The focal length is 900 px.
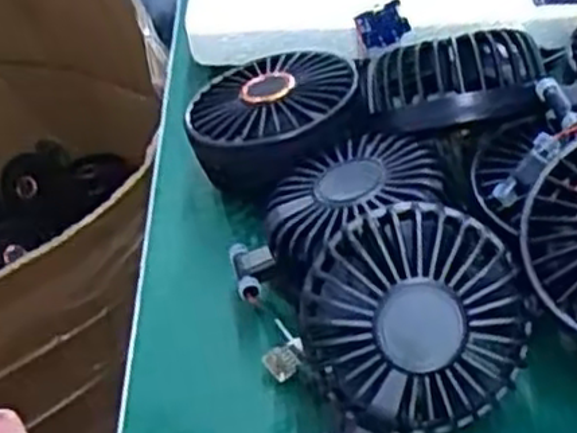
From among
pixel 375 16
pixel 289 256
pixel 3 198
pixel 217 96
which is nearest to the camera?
pixel 289 256

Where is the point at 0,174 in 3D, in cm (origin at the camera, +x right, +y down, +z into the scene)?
(-44.7, -6.5, 145.8)

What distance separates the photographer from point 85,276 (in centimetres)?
62.2

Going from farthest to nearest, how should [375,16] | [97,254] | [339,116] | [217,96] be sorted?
1. [97,254]
2. [375,16]
3. [217,96]
4. [339,116]

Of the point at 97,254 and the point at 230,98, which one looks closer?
the point at 230,98

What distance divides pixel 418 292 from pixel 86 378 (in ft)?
1.320

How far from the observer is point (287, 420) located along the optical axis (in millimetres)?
370

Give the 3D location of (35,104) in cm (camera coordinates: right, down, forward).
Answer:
(-38.4, -17.1, 142.6)

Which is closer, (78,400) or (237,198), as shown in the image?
(237,198)

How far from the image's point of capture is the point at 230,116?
462 mm

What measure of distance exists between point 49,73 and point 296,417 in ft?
3.696

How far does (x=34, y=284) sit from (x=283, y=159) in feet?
0.827

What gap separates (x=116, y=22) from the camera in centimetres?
122.7

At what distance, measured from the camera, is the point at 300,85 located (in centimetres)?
46.7

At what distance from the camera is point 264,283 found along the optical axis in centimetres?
40.1

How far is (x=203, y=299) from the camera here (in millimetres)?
437

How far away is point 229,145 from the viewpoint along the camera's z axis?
44.5 centimetres

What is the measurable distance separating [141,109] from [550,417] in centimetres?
105.3

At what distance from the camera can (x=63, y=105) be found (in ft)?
4.585

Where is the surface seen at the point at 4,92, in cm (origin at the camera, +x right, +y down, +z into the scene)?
(-43.1, -18.9, 143.1)

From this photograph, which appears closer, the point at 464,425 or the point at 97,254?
the point at 464,425

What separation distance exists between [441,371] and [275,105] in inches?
7.24
